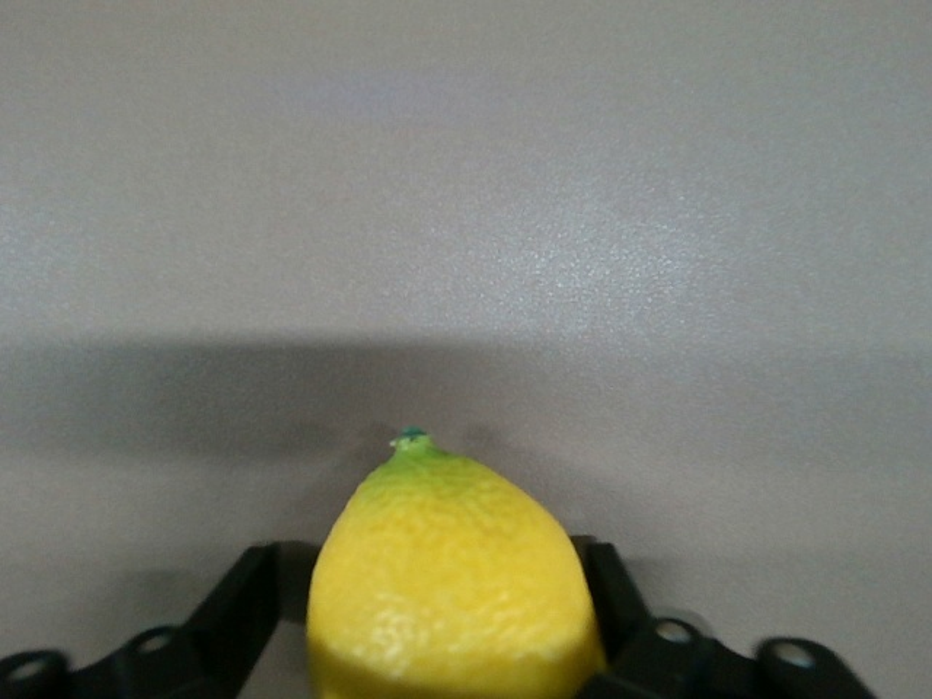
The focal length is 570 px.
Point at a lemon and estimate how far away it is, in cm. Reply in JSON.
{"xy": [452, 593], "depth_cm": 9.7}
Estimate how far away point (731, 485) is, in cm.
14.8
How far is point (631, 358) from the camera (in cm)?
14.6
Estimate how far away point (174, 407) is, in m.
0.14
